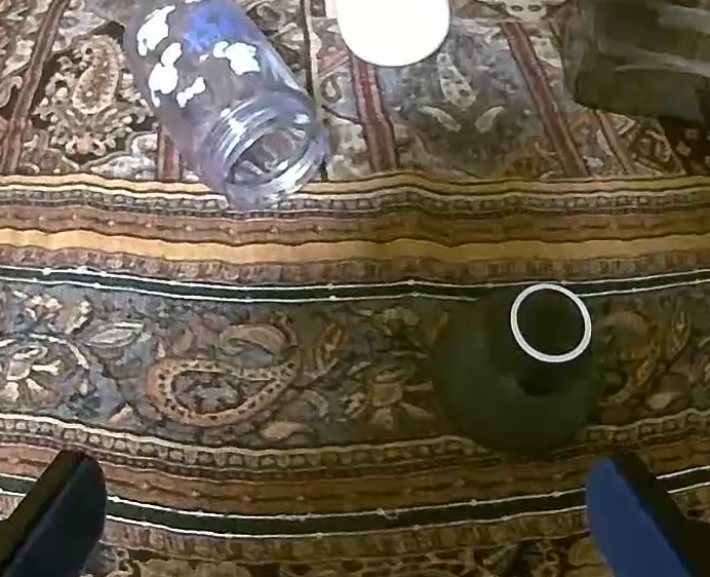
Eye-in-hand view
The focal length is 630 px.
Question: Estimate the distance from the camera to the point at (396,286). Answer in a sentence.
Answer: I'd say 0.29 m.

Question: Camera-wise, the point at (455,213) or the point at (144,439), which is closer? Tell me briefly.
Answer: Going with the point at (144,439).

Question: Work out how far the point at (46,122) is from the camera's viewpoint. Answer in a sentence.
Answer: Its depth is about 0.34 m.

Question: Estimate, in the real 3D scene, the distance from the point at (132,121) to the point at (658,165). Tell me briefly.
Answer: Around 0.31 m.

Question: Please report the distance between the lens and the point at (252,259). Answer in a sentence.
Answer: Its depth is about 0.30 m.

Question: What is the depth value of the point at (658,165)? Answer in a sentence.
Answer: That's 0.33 m.

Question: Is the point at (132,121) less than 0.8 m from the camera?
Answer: Yes.

